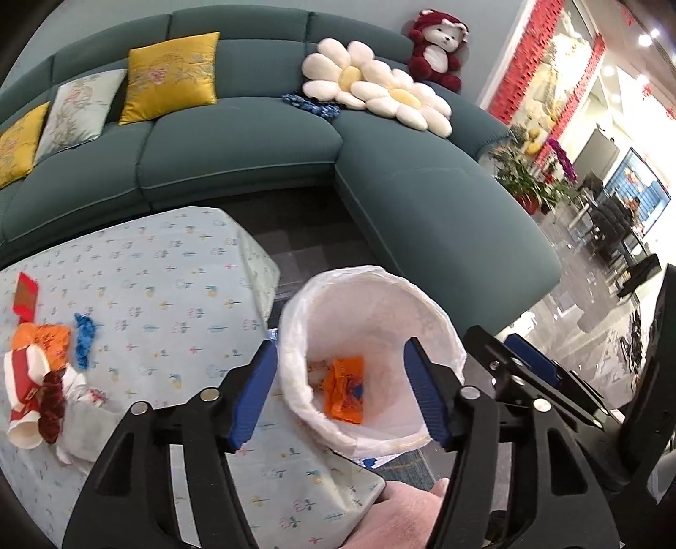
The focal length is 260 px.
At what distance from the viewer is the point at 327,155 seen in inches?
33.13

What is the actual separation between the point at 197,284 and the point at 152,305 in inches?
2.99

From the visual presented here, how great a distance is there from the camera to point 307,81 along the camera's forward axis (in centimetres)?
102.9

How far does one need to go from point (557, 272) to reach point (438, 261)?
0.656 meters

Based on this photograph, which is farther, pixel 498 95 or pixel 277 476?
pixel 498 95

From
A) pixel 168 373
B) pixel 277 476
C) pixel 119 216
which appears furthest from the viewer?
pixel 119 216

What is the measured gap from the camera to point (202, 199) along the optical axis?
774 mm

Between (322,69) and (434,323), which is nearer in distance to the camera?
(434,323)

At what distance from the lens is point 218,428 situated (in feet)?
0.213

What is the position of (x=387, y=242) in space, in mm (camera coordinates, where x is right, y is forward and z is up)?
(127, 676, 85)

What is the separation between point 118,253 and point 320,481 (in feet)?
1.474

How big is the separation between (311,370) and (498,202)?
833mm

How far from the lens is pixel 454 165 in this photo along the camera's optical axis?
0.857 metres

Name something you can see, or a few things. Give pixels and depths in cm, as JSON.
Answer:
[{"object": "bin", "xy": [440, 321], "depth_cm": 36.9}, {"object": "table", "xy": [169, 275], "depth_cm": 32.8}]

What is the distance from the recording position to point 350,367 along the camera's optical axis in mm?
515

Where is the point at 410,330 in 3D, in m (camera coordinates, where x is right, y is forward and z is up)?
(0.121, 0.424, -0.096)

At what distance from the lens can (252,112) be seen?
78.2 cm

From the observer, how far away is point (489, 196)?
792 millimetres
